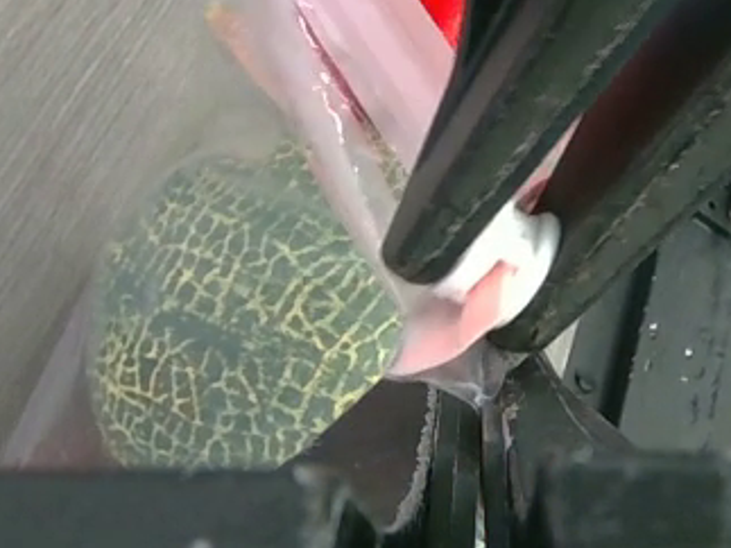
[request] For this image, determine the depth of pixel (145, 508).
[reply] 3.5 cm
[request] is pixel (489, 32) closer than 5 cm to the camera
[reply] no
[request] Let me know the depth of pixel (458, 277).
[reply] 10.4 cm
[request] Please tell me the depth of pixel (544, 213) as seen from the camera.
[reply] 10.9 cm
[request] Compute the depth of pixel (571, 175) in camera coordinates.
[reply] 10.7 cm
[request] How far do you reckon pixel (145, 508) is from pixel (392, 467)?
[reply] 4.7 cm
